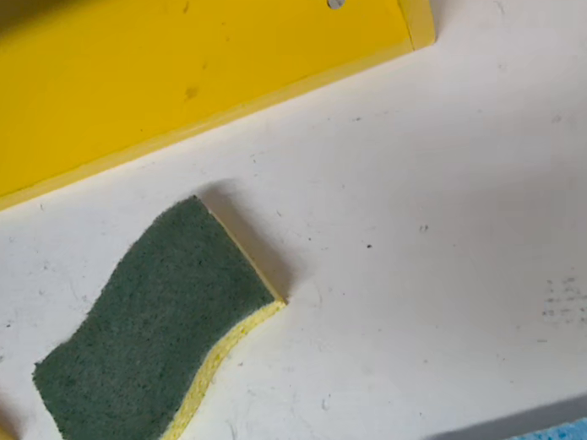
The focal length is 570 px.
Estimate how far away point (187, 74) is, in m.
0.31
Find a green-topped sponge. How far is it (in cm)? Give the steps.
Location: (123, 381)
Opposite edges: (95, 303), (204, 390)
Size in pixels = √((204 - 95)² + (390 - 303)²) = 139 px
Physical size ≈ 6.5 cm
Distance = focal length × physical size / size in pixels = 570 × 6.5 / 139 = 26.7 cm
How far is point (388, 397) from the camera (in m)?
0.24
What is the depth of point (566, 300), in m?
0.23
